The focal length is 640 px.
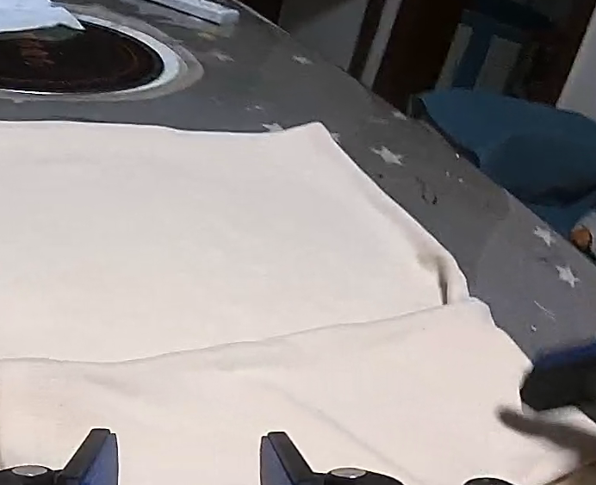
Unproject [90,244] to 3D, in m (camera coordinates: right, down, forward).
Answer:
(-0.088, 0.000, 0.263)

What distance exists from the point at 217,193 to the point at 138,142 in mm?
63

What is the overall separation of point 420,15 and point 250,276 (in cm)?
252.8

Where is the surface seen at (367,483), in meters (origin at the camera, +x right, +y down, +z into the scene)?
(0.012, 0.039, 0.100)

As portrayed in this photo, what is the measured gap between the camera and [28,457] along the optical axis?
0.155m

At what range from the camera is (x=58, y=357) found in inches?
7.93

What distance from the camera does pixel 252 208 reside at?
336 mm

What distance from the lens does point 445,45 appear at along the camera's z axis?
8.974 feet

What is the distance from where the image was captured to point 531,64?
3413mm

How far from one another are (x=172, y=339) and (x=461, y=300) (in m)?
0.156

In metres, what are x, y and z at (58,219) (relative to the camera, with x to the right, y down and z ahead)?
(-0.106, -0.011, 0.272)

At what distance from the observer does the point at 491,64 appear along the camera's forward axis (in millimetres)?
3340

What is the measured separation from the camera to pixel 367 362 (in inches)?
10.06

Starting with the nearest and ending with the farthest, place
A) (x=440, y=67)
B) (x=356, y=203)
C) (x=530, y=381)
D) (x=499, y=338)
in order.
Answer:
(x=530, y=381)
(x=499, y=338)
(x=356, y=203)
(x=440, y=67)

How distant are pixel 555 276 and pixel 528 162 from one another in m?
1.045

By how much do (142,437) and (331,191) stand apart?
0.230 meters

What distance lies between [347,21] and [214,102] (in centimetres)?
254.3

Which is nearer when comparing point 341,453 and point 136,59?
point 341,453

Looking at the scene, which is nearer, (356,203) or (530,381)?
(530,381)

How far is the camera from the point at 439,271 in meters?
0.341

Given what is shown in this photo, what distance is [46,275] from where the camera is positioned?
0.236 metres

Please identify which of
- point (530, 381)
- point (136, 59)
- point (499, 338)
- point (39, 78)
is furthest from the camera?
point (136, 59)

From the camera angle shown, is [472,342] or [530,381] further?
[472,342]
